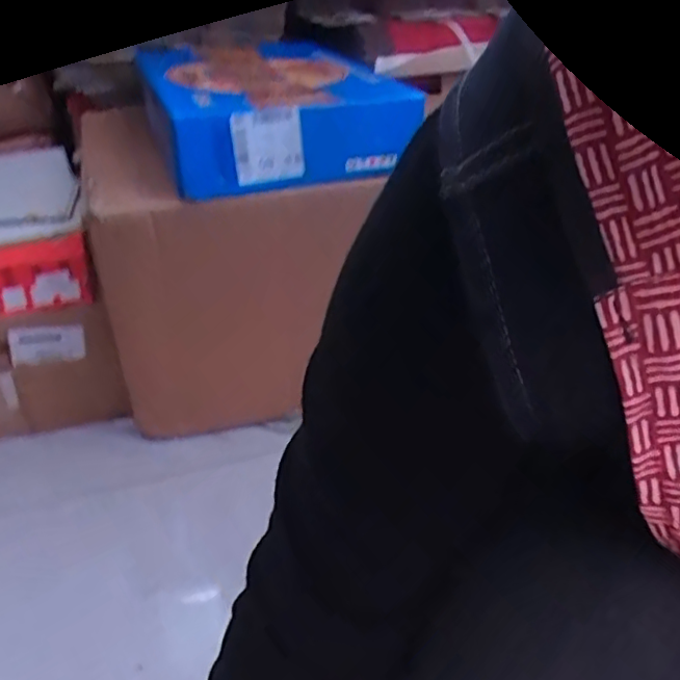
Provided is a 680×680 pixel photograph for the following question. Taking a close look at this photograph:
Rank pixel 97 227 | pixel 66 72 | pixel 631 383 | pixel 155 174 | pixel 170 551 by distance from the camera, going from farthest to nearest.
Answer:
pixel 66 72 > pixel 155 174 > pixel 170 551 > pixel 97 227 > pixel 631 383

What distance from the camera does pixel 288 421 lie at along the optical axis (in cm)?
92.2

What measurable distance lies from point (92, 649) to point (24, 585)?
117 mm

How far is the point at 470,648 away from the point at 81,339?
0.714 meters

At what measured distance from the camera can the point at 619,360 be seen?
169mm

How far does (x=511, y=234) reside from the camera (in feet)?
0.583

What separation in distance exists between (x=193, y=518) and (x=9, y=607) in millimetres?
225

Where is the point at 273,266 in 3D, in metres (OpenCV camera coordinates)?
(-0.085, -0.094, 0.784)

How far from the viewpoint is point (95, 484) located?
2.690 ft

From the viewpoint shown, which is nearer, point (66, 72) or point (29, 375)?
point (29, 375)

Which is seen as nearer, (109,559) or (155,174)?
(109,559)

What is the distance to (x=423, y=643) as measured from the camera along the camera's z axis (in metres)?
0.249

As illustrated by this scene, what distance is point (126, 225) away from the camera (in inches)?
28.42

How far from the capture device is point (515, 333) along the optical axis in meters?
0.182

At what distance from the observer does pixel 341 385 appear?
254mm

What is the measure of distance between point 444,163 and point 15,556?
75.5 cm

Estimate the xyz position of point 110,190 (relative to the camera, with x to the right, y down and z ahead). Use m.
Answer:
(-0.278, -0.181, 0.742)

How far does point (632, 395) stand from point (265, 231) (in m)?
0.622

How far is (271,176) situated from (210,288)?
0.155m

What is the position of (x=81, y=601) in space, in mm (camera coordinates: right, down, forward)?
(-300, 303, 709)

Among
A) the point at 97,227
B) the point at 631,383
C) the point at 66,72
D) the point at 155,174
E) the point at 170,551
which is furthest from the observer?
the point at 66,72

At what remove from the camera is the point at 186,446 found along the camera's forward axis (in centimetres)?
89.2

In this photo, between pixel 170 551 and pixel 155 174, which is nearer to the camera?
pixel 170 551
